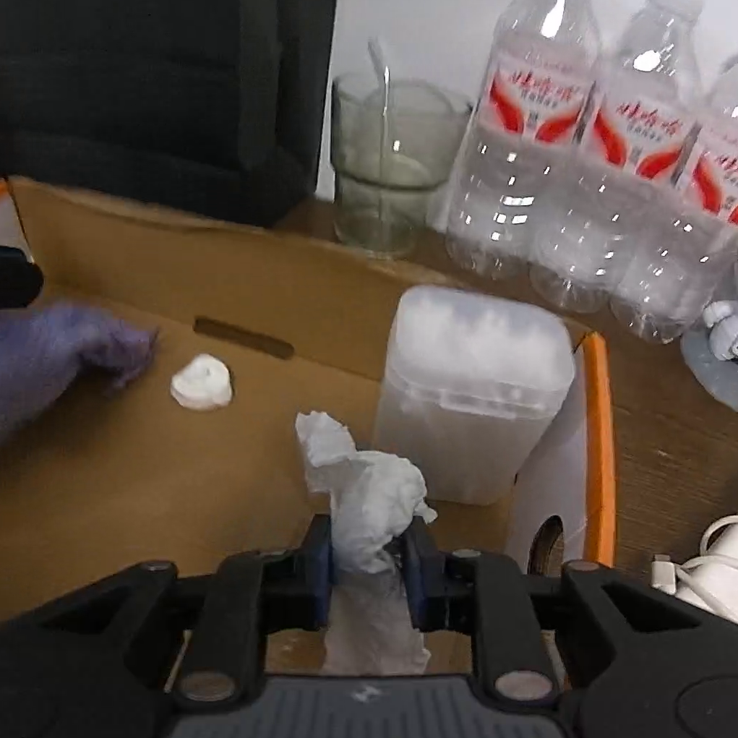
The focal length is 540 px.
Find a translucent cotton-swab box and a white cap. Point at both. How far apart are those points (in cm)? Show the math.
Translucent cotton-swab box: at (468, 387), depth ≈ 18.4 cm
White cap: at (200, 383), depth ≈ 24.3 cm
Offset across the image ≈ 11.3 cm
Depth offset = 24.3 − 18.4 = 5.9 cm
Total distance = √(offset across the image² + depth offset²) = √(11.3² + 5.9²) = 12.7 cm
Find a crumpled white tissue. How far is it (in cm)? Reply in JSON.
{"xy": [367, 495], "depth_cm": 12.4}
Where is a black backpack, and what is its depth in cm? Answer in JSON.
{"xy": [149, 47], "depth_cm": 23.1}
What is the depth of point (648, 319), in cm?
34.2
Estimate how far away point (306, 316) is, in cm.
25.2
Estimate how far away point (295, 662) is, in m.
0.17
